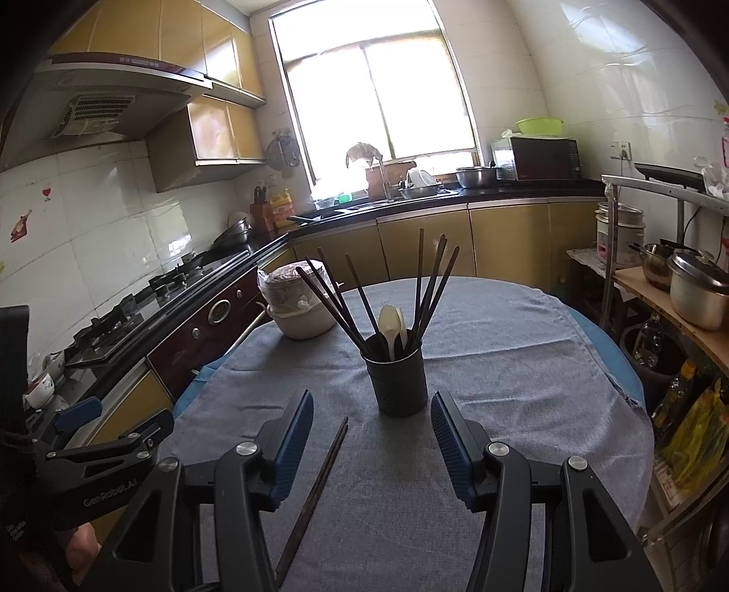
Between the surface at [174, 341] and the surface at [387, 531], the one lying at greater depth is the surface at [174, 341].
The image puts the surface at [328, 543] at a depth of 22.5 cm.
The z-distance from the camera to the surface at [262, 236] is 161.3 cm.
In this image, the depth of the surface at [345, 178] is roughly 168.0 cm.
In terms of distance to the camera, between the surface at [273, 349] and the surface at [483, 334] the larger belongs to the surface at [273, 349].
